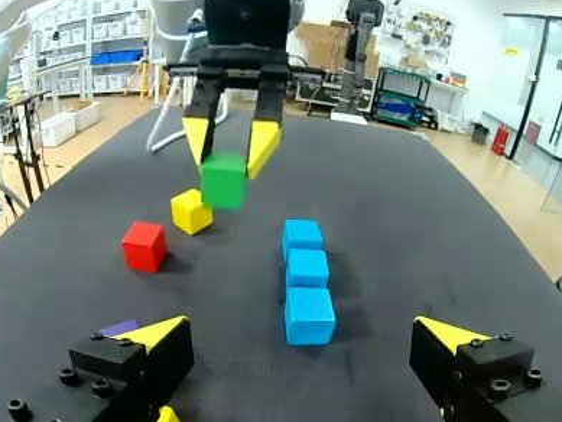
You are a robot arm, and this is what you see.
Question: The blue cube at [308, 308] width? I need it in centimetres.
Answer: That'd be about 3.2 cm.

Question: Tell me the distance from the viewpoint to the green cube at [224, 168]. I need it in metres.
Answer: 0.189 m, roughly.

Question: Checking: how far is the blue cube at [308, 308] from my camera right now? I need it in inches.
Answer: The depth is 7.8 in.

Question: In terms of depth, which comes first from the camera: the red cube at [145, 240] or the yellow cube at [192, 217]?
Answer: Closer: the red cube

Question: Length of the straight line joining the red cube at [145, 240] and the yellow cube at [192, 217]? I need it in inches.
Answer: approx 2.4 in

